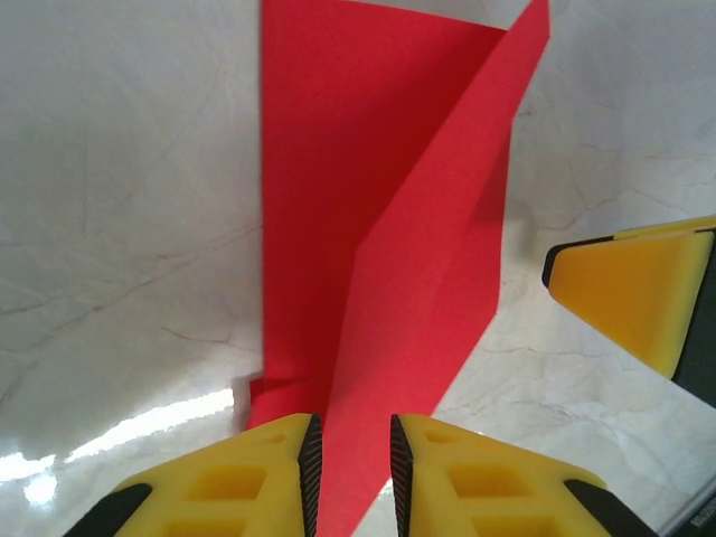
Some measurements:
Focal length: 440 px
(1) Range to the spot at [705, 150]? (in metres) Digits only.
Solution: 0.241
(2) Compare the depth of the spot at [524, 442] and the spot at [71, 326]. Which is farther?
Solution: spot at [524, 442]
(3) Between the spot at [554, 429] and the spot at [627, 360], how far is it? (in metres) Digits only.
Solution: 0.065
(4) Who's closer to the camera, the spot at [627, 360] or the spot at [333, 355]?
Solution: spot at [333, 355]
